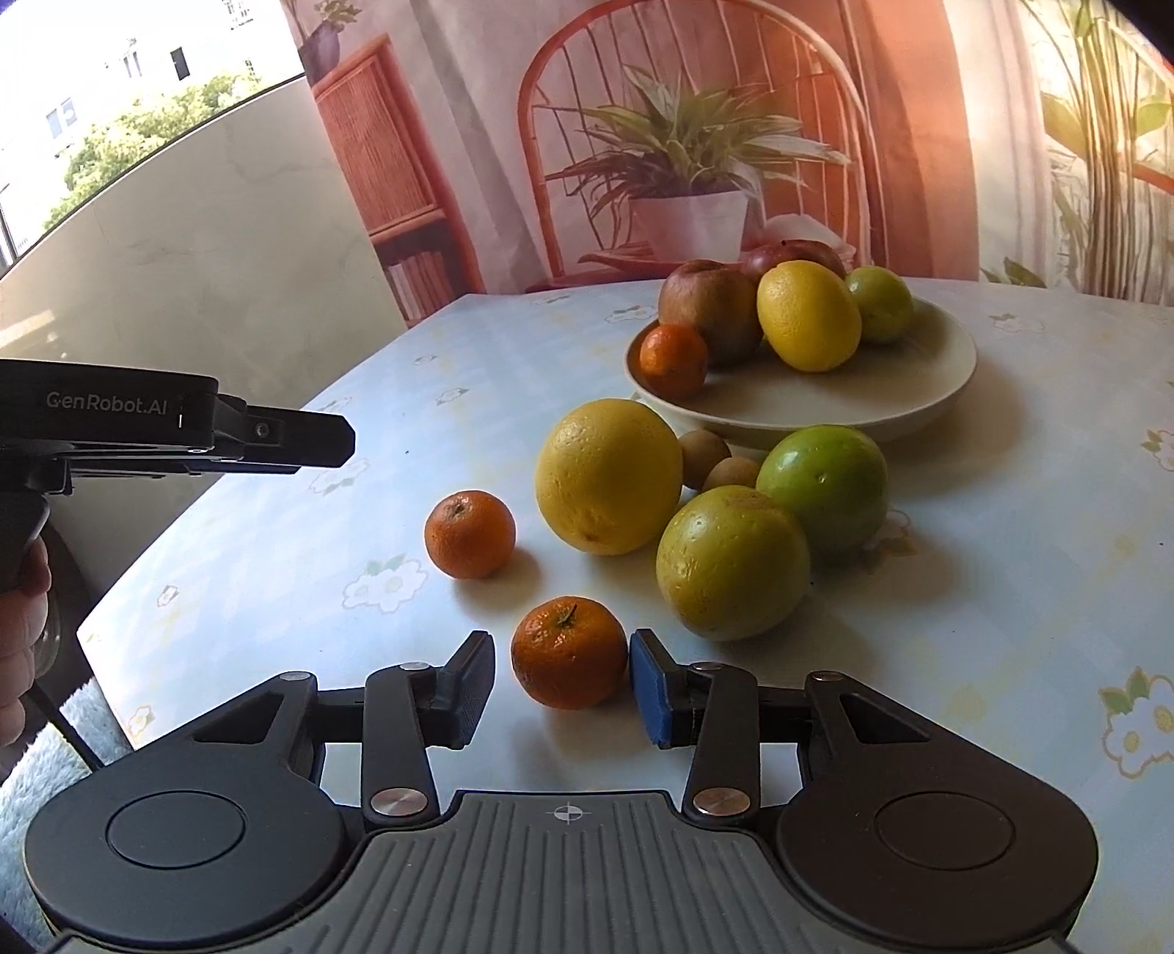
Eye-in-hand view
The distance from the camera to the pale plate at <886, 392> is 23.7 centimeters.
Side to side, the width of the green fruit at <731, 555> is about 4.4 centimeters.
Depth-wise, of the yellow lemon at <808, 316> and the small orange at <569, 650>, the nearer is the small orange.
